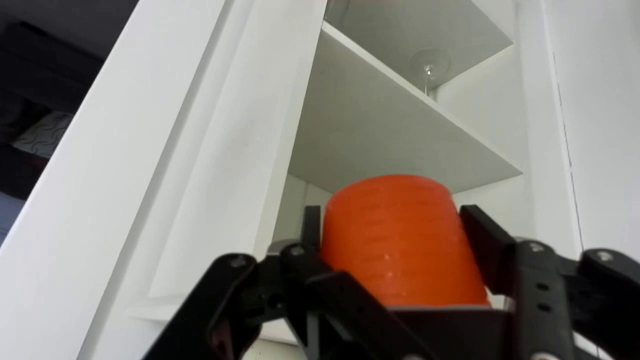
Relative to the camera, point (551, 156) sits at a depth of 67.2 centimeters.
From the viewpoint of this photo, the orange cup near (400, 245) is 13.3 centimeters away.
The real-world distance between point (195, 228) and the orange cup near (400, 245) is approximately 29.7 centimeters.
